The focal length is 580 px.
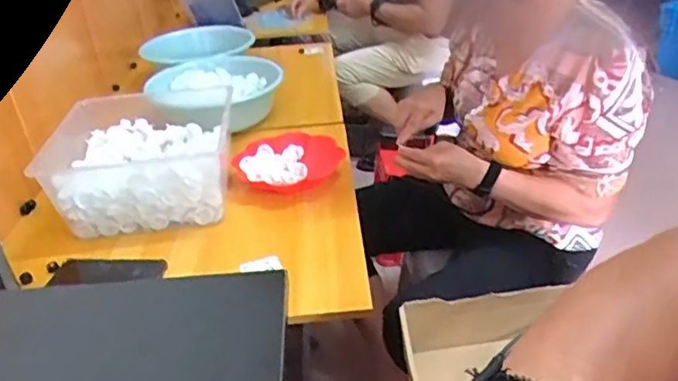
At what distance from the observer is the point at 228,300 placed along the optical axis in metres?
0.439

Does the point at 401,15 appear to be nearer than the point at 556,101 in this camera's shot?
No

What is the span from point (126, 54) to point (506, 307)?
136.2cm

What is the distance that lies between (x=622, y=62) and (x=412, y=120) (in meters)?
0.332

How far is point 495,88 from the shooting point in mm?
1011

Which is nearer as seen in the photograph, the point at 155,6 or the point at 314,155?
the point at 314,155

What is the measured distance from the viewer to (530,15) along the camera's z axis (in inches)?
35.11

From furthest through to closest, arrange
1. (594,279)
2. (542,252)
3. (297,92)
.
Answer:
(297,92), (542,252), (594,279)

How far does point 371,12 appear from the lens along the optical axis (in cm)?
191.7

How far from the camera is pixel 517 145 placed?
3.126 ft

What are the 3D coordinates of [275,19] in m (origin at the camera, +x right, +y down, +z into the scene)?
(-0.223, -0.595, 2.010)

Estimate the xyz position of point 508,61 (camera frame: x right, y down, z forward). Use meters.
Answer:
(0.300, -0.228, 1.021)

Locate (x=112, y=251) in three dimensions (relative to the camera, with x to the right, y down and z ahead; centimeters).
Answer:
(-36.2, 9.7, 92.2)

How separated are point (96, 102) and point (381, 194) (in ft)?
1.941

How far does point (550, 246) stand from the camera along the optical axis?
3.360 ft

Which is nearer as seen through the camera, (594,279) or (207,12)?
(594,279)

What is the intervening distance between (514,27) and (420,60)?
99.7cm

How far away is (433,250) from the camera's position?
117.1cm

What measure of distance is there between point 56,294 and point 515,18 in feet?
2.622

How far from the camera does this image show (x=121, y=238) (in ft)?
3.242

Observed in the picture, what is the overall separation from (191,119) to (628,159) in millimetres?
778

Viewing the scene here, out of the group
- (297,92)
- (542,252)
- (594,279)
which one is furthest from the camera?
(297,92)

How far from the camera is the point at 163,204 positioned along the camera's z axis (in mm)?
937
